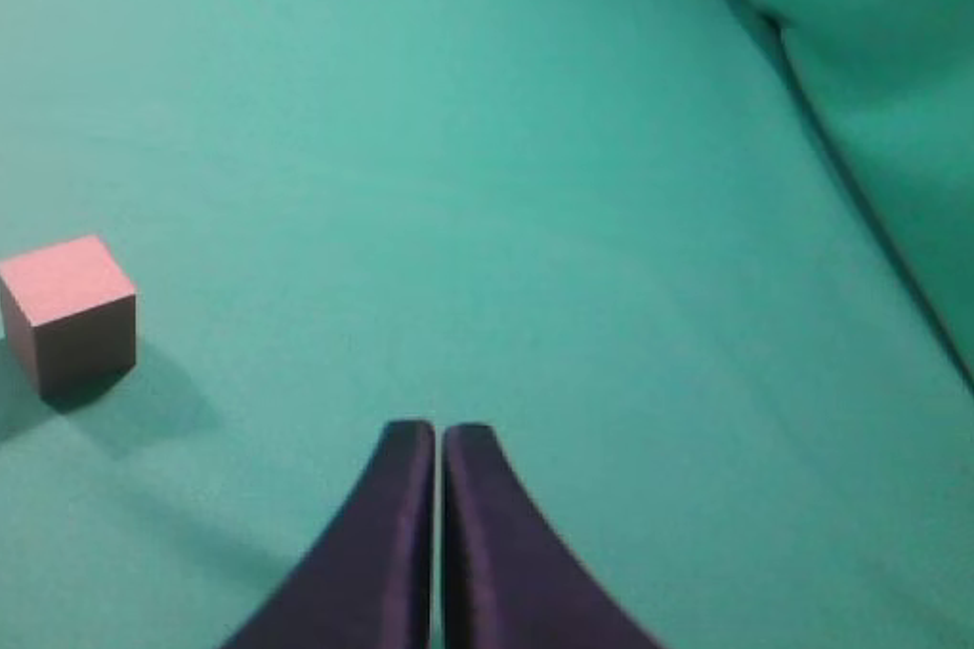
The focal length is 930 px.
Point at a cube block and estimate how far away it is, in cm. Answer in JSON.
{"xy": [67, 312], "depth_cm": 26.1}
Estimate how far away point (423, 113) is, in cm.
43.5
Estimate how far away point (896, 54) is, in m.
0.412
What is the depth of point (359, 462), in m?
0.274
